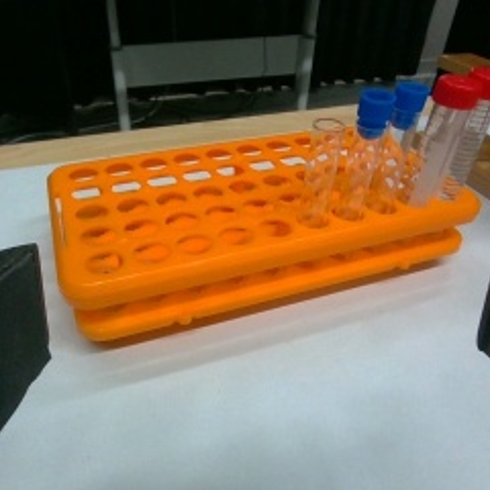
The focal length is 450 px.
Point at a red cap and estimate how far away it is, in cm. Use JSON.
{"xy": [456, 94], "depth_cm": 21.1}
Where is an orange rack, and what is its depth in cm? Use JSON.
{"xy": [186, 246], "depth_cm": 22.7}
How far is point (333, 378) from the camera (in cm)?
21.9
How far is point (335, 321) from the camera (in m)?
0.25
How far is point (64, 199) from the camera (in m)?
0.26
